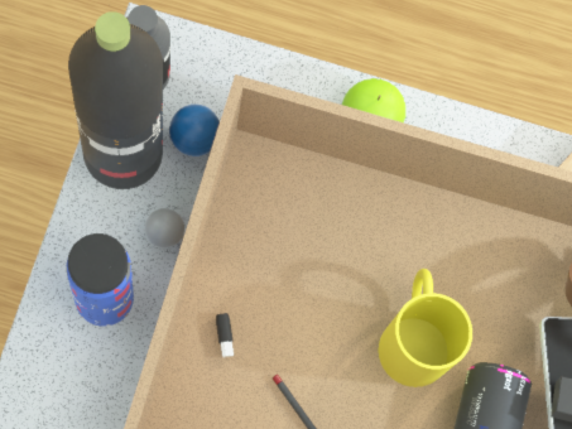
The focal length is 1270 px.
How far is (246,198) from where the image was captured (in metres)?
1.390

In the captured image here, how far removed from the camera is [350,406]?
1.332m

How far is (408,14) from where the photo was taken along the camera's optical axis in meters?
2.486

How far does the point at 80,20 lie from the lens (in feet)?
7.933

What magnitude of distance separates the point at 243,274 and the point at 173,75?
0.803ft

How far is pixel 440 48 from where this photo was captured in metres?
2.470

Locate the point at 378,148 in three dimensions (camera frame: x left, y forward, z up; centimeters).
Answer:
(-9.8, 135.6, 7.0)

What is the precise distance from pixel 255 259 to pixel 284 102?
177 millimetres

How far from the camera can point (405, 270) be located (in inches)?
54.43

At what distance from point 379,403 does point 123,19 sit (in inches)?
19.57

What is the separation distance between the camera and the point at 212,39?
144.7cm

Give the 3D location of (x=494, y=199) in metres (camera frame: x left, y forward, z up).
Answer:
(-0.228, 1.405, 0.016)

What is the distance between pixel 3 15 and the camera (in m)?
2.406

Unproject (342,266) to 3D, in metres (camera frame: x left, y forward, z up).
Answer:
(-0.061, 1.377, -0.057)

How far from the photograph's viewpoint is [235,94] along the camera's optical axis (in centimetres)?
130.0
